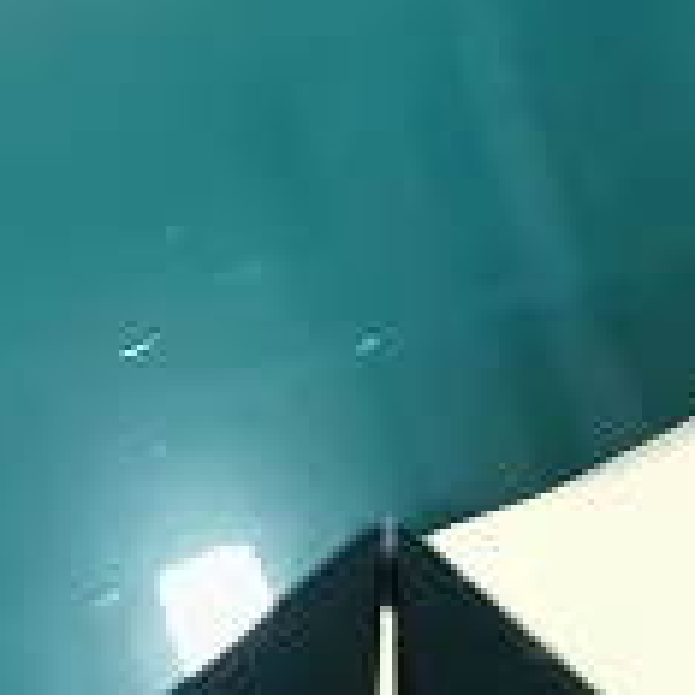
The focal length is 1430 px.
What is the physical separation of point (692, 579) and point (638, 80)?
0.555 feet

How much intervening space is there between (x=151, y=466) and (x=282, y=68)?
0.473ft

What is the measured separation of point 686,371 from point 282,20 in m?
0.184

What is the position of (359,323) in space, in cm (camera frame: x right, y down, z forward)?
(0.4, -0.8, 47.6)

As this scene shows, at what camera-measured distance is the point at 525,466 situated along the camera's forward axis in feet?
1.513

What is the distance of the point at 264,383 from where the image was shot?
0.475m

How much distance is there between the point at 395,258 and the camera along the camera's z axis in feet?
1.571

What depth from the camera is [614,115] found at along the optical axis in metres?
0.481

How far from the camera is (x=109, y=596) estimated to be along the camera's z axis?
46.7 centimetres

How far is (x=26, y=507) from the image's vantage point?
475mm

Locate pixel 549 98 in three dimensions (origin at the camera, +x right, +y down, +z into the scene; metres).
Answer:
(0.069, -0.085, 0.484)

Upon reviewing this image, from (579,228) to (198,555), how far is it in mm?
165

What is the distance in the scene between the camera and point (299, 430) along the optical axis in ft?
1.544

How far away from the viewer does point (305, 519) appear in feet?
1.523

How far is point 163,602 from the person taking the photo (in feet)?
1.525

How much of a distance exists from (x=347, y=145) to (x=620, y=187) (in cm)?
9.4

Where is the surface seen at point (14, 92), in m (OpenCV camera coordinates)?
(-0.116, -0.089, 0.503)

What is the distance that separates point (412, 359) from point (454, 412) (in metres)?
0.023
